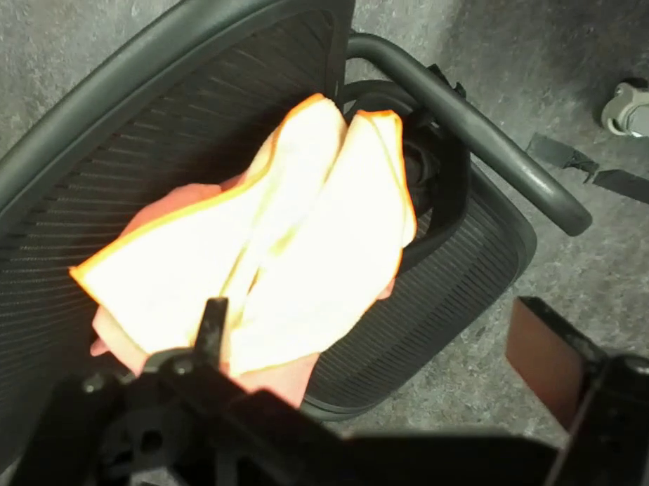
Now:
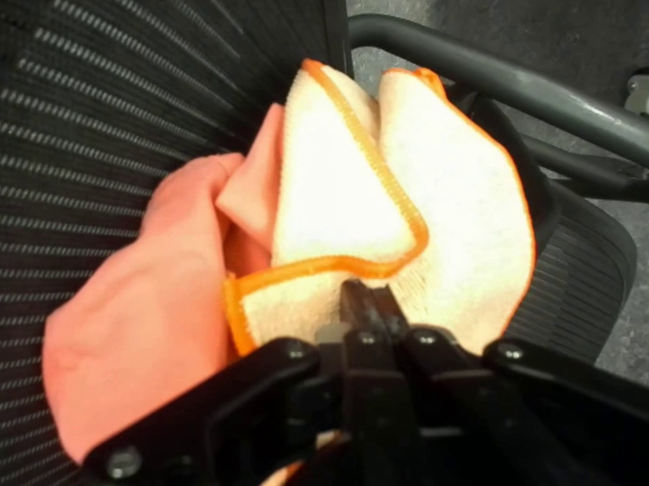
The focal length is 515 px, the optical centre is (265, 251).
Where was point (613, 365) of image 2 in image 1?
[509, 316]
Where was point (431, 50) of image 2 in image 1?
[409, 77]
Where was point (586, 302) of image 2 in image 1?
[485, 274]
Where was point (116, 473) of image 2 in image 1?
on the gripper
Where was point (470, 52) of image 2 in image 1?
[437, 88]
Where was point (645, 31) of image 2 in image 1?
out of view
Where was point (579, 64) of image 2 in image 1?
[582, 57]
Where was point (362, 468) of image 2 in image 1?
on the gripper
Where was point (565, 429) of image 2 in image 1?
on the gripper
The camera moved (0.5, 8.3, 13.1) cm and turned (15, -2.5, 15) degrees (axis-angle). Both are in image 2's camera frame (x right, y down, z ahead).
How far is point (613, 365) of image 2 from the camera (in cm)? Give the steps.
Same point in image 1: (509, 316)
Lens distortion: small
With the camera's turn undone = (509, 316) rotated by (-15, 2.5, -15) degrees = (579, 386)
Disparity in x = 579 - 613 = -34 px
Pixels from centre = 579 - 265 = 314 px
Depth = (focal length × move right - pixels from centre × move ahead) / disparity = (515 × 0.5 - 314 × 13.1) / (-34) = (257.5 - 4113.4) / (-34) = -3855.9 / (-34) = 113.4 cm
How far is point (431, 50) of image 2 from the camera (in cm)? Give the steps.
Same point in image 1: (409, 77)
Lens distortion: small
With the camera's turn undone = (409, 77) rotated by (-15, 2.5, -15) degrees = (393, 183)
Disparity in y = 183 - 50 = 133 px
Pixels from centre = 183 - 251 = -68 px
Depth = (focal length × move down - pixels from centre × move ahead) / disparity = (515 × 8.3 - (-68) × 13.1) / 133 = (4274.5 - (-890.8)) / 133 = 5165.3 / 133 = 38.8 cm
